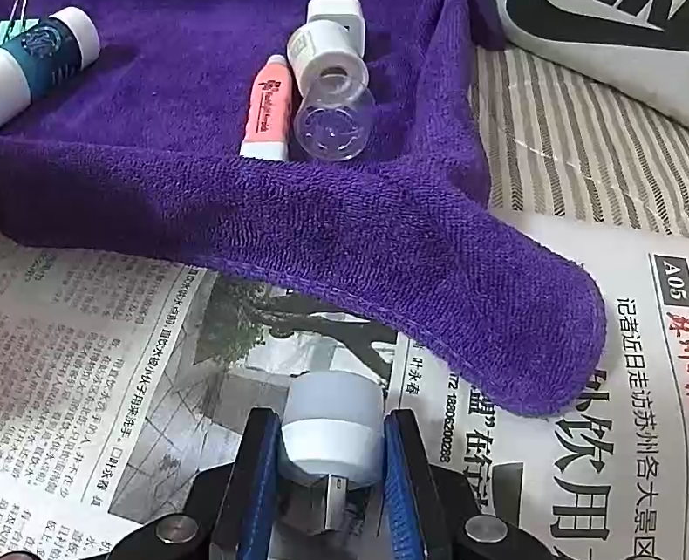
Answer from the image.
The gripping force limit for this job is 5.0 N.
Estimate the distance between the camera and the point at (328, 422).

Approximately 10.7 cm

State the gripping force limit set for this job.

5.0 N

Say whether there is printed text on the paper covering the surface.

Yes, the paper has printed text on it.

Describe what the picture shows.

A gripper holds a small white rounded object with a metal prong above newspaper, near a purple towel with a tube and several containers on it.

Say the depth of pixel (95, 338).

Approximately 14.4 cm

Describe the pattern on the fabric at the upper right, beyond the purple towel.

It has dark and light stripes.

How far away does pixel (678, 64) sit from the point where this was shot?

Approximately 20.6 cm

